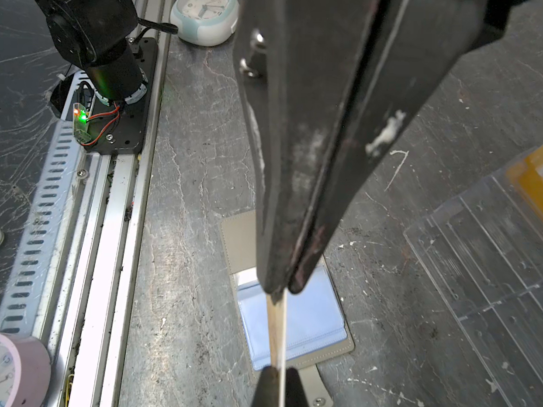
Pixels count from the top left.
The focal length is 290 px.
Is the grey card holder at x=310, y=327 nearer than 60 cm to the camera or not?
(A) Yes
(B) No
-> (A) Yes
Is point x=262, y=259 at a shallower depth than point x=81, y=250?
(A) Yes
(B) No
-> (A) Yes
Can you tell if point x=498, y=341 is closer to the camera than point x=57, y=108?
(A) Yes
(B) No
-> (A) Yes
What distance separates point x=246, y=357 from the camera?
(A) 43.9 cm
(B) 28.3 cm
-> (B) 28.3 cm
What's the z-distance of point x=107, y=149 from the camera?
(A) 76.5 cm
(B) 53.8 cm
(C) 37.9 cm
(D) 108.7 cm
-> (C) 37.9 cm
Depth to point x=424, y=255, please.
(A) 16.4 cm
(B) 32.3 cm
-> (B) 32.3 cm
